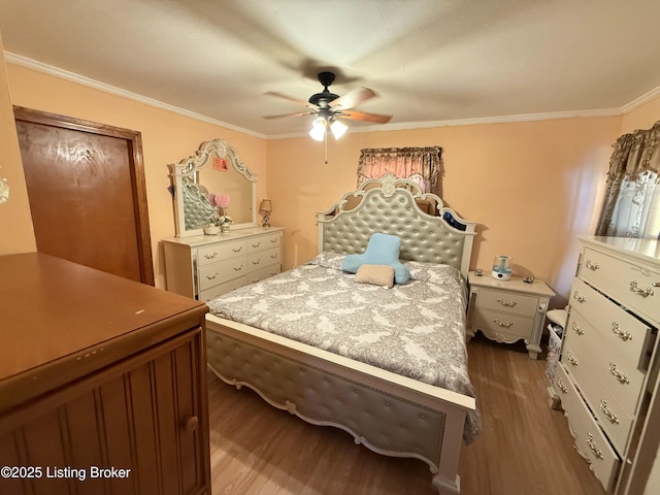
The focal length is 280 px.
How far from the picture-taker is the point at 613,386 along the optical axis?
140 centimetres

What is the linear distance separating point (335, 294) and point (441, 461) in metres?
1.32

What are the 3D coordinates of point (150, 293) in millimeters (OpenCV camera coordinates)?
(-443, 113, 692)

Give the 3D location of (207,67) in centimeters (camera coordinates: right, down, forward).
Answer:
(-85, -126, 196)

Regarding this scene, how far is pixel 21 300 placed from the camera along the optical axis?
626 mm

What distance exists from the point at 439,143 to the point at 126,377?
339cm

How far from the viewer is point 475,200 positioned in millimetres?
3096

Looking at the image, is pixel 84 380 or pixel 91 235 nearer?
pixel 84 380

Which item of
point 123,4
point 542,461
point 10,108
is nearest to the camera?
point 10,108

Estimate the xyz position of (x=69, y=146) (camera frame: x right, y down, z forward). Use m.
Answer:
(-2.08, -0.81, 2.25)

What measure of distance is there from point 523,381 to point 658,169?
70.5 inches

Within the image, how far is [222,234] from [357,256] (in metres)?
1.70

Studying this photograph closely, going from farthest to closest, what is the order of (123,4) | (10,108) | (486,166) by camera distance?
(486,166)
(123,4)
(10,108)

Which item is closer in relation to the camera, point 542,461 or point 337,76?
point 542,461

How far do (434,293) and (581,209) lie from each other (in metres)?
1.69

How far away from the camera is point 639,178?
2.20 m

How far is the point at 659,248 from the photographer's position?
1531mm

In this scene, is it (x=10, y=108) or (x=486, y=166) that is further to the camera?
(x=486, y=166)

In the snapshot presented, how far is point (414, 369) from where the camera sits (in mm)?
1439

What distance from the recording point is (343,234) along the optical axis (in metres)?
3.60

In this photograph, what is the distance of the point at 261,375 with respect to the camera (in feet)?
6.07

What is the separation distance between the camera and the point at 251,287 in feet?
8.10

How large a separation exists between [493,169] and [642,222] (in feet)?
4.07
